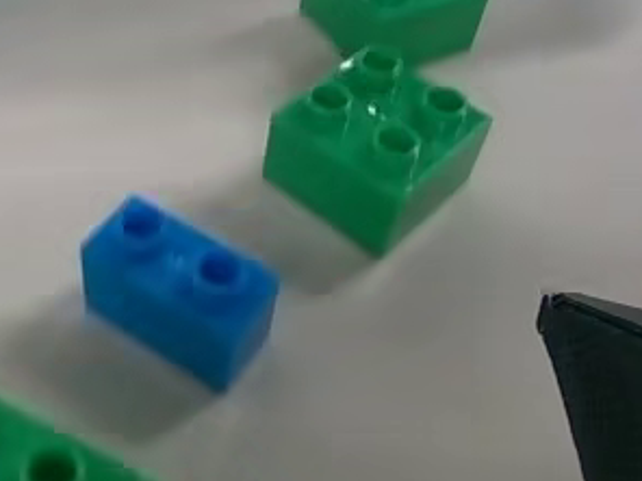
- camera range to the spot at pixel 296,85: 201 mm
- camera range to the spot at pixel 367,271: 173 mm
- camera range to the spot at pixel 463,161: 185 mm
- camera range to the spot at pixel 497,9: 233 mm
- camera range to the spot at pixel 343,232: 179 mm
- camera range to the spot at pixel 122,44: 202 mm
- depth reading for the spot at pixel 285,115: 175 mm
